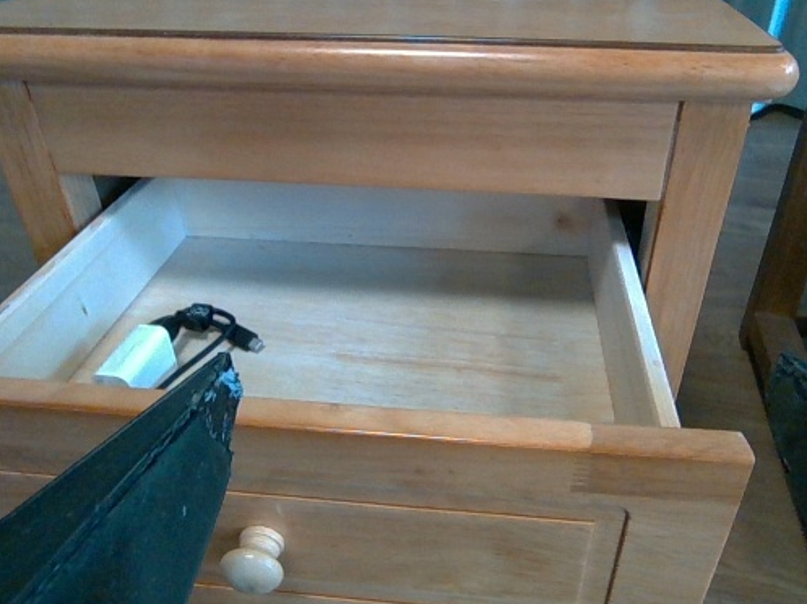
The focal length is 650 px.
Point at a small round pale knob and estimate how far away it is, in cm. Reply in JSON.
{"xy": [250, 565], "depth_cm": 25.2}
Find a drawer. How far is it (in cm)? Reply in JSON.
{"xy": [460, 435], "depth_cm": 23.1}
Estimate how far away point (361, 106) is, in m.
0.35
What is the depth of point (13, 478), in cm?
26.4
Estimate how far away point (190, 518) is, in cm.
8.4
